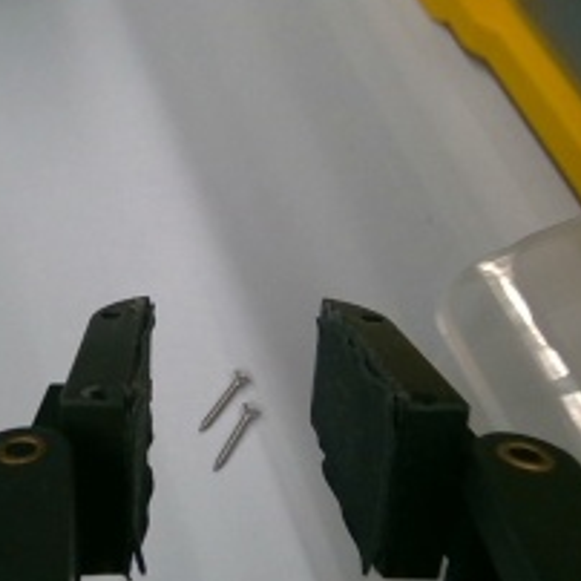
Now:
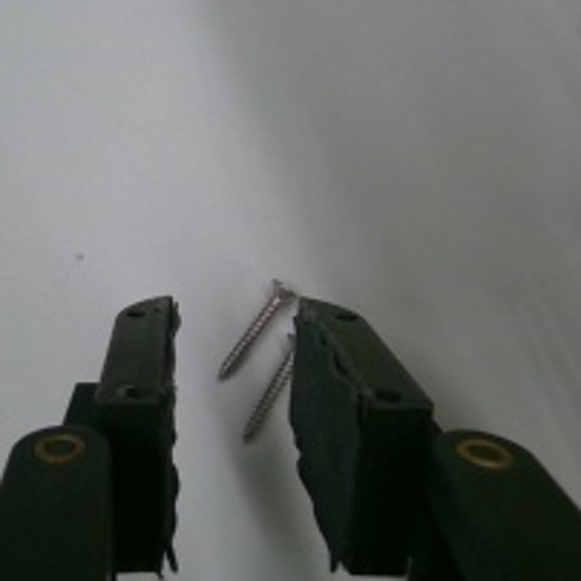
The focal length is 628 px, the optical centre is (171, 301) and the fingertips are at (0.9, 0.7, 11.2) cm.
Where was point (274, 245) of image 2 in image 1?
[235, 346]
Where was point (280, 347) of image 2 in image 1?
[238, 411]
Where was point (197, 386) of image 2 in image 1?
[183, 435]
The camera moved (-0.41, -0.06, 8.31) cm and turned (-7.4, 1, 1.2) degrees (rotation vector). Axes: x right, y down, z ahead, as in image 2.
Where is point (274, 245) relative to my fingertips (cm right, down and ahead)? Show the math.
In image 1: (235, 346)
Lens distortion: small
With the camera's turn undone = (235, 346) rotated by (7.4, -1, -1.2) degrees = (224, 264)
Disparity in x = 224 - 274 = -50 px
Pixels from centre = 224 - 171 = 53 px
Depth = (focal length * move right - pixels from centre * move ahead) / disparity = (628 * (-0.41) - 53 * 8.31) / (-50) = (-257.48 - 440.43) / (-50) = -697.91 / (-50) = 14.0 cm
Right of the camera = (x - centre x) * depth / focal length = (274 - 171) * 14.0 / 628 = 2.3 cm
Down from the camera = (y - centre y) * depth / focal length = (245 - 301) * 14.0 / 628 = -1.2 cm
Offset = (right, down, depth) - fingertips = (2.3, -1.2, 14.0) - (0.9, 0.7, 11.2) = (1.4, -1.9, 2.8) cm
Would closing now pinch that exact spot? no
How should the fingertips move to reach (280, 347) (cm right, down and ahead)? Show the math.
In image 1: (238, 411)
Lens distortion: small
With the camera's turn undone = (238, 411) rotated by (7.4, -1, -1.2) degrees = (227, 327)
Disparity in x = 227 - 280 = -53 px
Pixels from centre = 227 - 171 = 56 px
Depth = (focal length * move right - pixels from centre * move ahead) / disparity = (628 * (-0.41) - 56 * 8.31) / (-53) = (-257.48 - 465.36) / (-53) = -722.84 / (-53) = 13.6 cm
Right of the camera = (x - centre x) * depth / focal length = (280 - 171) * 13.6 / 628 = 2.4 cm
Down from the camera = (y - centre y) * depth / focal length = (347 - 301) * 13.6 / 628 = 1.0 cm
Offset = (right, down, depth) - fingertips = (2.4, 1.0, 13.6) - (0.9, 0.7, 11.2) = (1.5, 0.3, 2.4) cm
Would closing now pinch that exact spot? no
